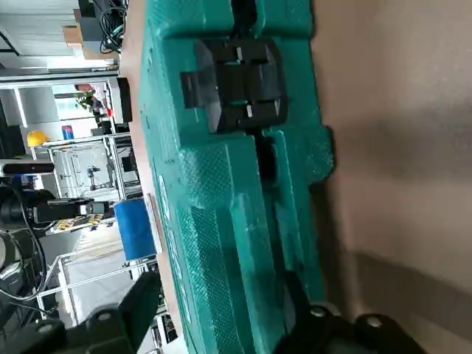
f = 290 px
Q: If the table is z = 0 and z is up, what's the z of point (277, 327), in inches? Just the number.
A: 2.2
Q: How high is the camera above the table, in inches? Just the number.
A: 4.7
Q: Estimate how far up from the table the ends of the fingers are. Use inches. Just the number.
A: 3.0
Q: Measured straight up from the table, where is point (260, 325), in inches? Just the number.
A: 2.6
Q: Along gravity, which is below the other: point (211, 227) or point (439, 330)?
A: point (439, 330)
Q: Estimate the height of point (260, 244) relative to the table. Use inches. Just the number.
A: 2.3
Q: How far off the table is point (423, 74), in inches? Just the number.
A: 0.0
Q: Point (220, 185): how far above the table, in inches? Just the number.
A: 2.9
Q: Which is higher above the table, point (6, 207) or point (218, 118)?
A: point (6, 207)
